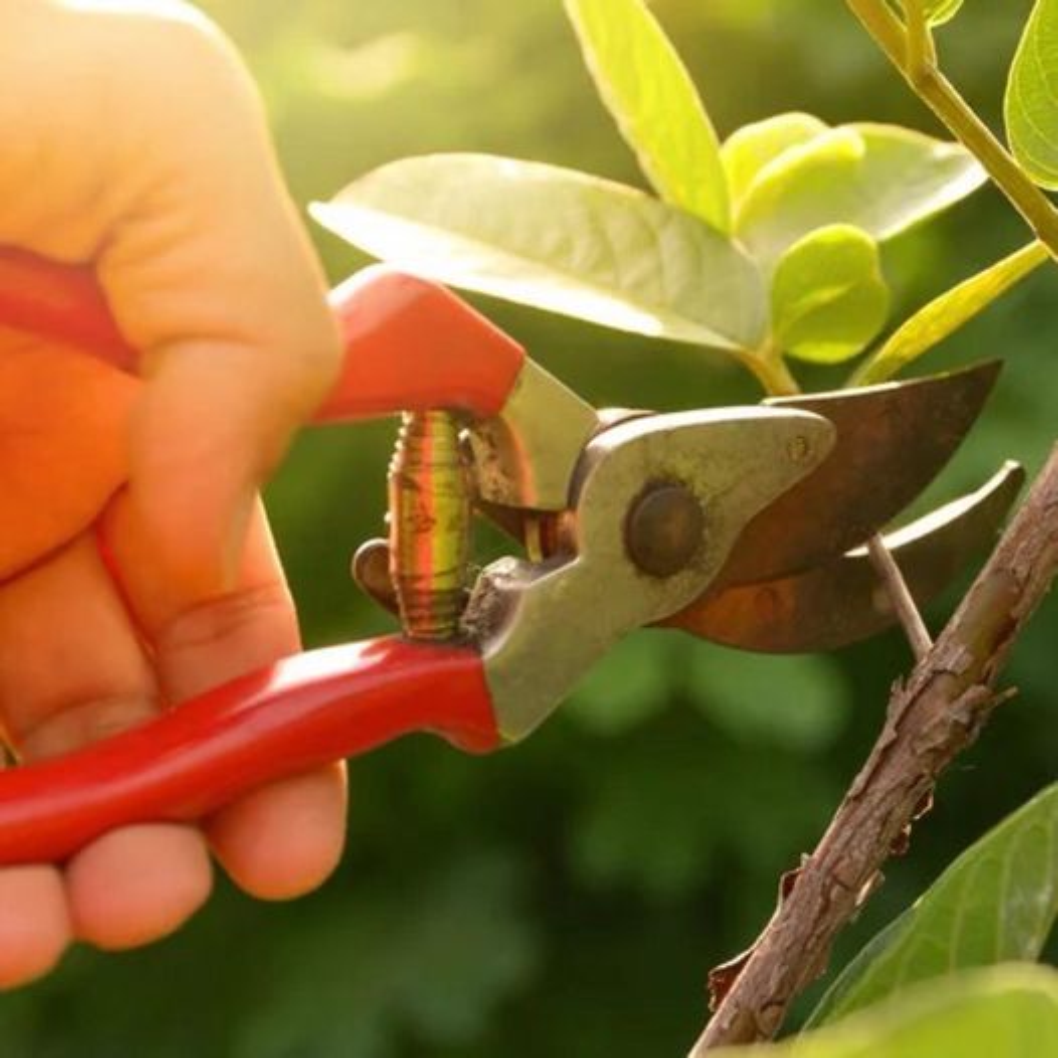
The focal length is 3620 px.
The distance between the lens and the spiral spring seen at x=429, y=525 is 52 centimetres.
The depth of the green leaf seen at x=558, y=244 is 51 centimetres.
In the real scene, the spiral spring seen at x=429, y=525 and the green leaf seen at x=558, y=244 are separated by 4 centimetres, point to point.
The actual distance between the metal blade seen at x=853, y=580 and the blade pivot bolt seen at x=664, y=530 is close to 4 centimetres.
